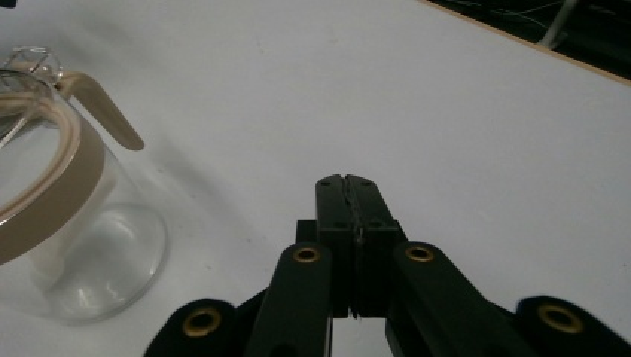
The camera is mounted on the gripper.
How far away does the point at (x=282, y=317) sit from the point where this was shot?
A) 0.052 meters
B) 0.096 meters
A)
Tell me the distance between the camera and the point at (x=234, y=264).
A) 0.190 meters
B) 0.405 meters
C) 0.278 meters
A)
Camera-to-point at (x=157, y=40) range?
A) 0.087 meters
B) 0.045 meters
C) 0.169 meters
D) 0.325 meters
D)
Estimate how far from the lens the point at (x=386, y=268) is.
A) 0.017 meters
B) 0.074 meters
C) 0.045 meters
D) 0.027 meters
B)
